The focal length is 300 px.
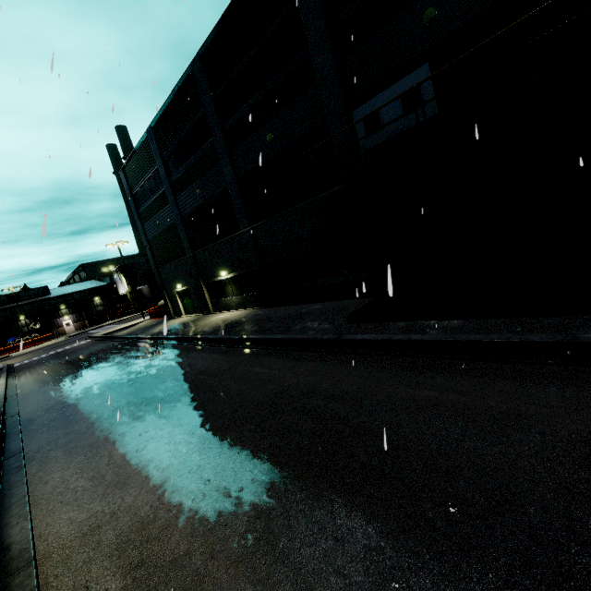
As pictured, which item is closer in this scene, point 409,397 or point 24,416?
point 409,397

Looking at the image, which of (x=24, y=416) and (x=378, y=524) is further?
(x=24, y=416)

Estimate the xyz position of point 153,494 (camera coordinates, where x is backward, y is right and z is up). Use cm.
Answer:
(-455, -218, -307)

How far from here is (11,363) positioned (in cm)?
3244

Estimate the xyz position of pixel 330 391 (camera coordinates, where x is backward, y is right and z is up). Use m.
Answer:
(-6.20, 0.73, -2.01)

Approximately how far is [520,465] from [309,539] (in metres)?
2.46

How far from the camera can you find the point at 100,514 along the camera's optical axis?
444 cm

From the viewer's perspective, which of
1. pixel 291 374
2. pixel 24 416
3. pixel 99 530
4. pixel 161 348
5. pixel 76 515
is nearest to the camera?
pixel 99 530

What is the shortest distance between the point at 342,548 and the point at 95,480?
15.8ft

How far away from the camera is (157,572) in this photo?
327cm

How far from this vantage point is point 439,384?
5.31 metres

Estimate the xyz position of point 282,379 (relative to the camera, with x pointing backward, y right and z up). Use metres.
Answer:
(-7.46, -0.34, -2.13)

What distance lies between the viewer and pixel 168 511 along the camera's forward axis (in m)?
4.12

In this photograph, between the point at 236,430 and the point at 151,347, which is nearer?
the point at 236,430

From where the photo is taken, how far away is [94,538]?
13.1ft

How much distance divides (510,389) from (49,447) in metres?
10.2

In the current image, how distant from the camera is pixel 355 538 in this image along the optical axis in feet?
9.89

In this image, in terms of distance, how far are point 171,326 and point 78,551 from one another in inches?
884

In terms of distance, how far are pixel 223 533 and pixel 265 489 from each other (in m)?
0.69

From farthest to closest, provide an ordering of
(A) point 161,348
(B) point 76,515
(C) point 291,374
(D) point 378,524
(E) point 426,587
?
(A) point 161,348 → (C) point 291,374 → (B) point 76,515 → (D) point 378,524 → (E) point 426,587

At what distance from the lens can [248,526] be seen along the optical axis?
3.51 m

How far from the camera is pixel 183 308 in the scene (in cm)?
2877

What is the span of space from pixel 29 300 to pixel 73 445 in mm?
67518
